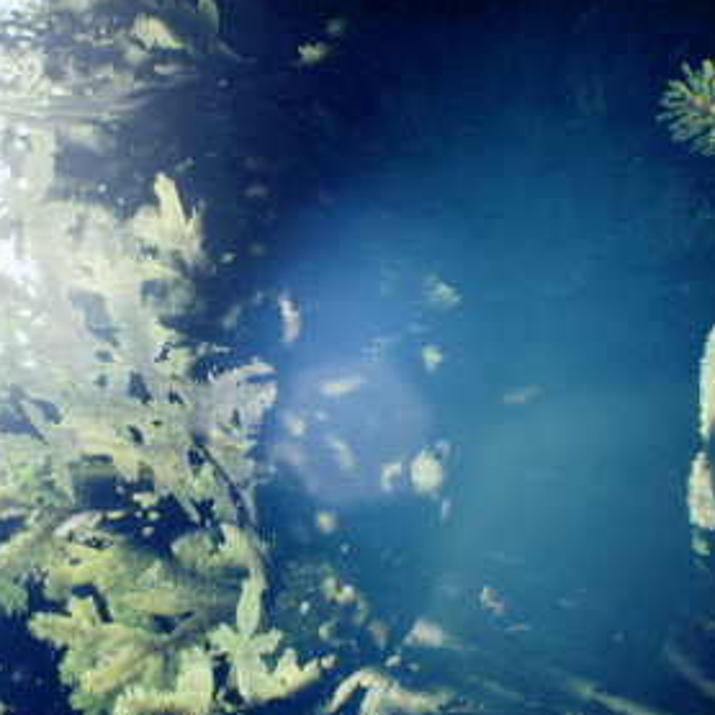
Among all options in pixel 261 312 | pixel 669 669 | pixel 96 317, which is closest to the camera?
pixel 669 669

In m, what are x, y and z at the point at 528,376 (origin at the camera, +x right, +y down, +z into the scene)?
(0.77, 0.09, 4.15)

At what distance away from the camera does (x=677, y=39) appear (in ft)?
21.8

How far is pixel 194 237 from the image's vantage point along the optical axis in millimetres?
5064

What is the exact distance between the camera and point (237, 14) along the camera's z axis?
6.63m

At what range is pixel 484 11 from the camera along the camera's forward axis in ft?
16.8

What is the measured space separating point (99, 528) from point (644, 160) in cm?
1457

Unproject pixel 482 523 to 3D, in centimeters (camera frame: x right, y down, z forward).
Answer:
(68, 97, 511)

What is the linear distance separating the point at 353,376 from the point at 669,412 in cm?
179

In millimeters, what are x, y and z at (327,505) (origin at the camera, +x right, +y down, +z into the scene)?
(-237, 993, 5633)

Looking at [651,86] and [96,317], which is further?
[96,317]

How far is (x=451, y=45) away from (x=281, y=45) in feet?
6.77

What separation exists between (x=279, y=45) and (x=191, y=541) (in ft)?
13.4

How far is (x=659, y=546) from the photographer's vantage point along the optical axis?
14.6 feet

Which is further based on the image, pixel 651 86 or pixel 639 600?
pixel 651 86

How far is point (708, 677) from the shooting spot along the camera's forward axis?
3345 mm

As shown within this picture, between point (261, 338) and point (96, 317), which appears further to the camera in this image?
point (96, 317)

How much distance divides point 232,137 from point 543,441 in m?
3.25

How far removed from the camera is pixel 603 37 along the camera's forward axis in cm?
466

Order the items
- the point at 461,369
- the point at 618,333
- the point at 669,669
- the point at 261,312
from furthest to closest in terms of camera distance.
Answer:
the point at 461,369 > the point at 618,333 > the point at 261,312 > the point at 669,669

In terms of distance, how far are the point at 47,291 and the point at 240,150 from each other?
2835 mm

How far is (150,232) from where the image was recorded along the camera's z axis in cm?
482

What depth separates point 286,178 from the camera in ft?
21.2
